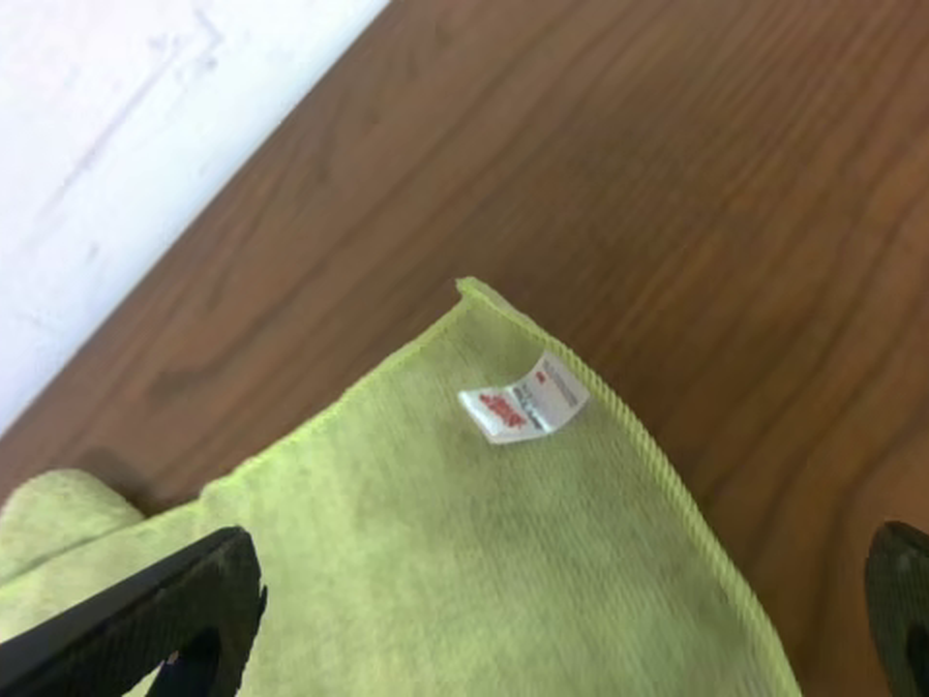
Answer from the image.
Measured from the fingertips, the green cloth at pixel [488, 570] is 9.0 centimetres away.
